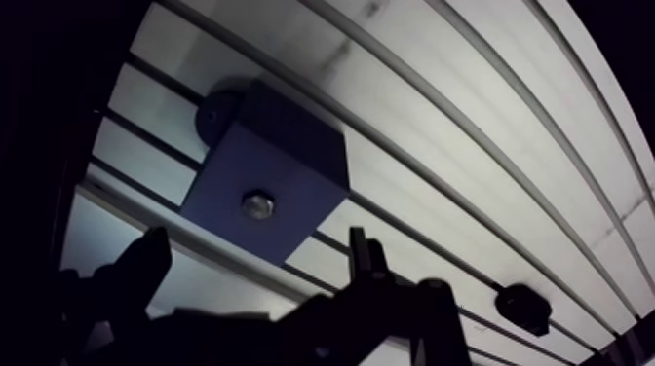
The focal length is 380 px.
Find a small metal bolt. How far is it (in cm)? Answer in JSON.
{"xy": [257, 203], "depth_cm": 20.8}
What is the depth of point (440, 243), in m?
0.326
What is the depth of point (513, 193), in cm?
29.4
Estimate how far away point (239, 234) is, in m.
0.224
